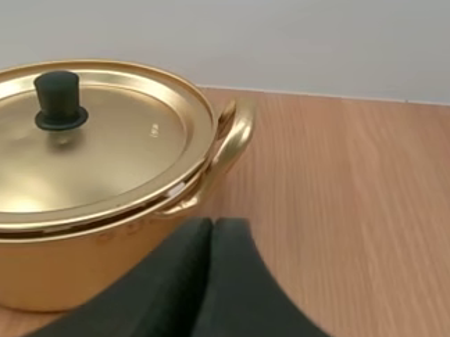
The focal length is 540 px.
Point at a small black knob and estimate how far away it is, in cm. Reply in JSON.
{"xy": [61, 113], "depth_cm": 28.0}
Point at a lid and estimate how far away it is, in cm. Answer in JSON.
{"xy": [49, 146], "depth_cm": 26.8}
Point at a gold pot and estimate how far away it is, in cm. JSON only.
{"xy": [46, 189], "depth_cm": 23.9}
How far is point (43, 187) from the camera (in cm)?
24.0
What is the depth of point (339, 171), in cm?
40.6
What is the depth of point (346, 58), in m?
0.49
